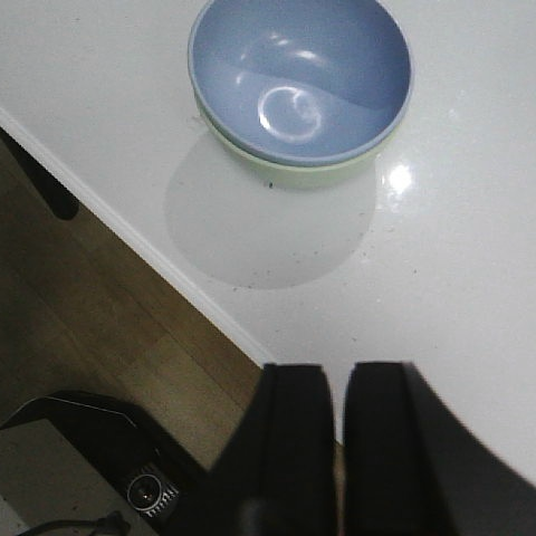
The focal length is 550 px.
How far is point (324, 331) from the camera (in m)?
0.339
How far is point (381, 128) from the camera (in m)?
0.351
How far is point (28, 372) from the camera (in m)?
1.070
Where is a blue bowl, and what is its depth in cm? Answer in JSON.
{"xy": [302, 80], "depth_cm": 39.1}
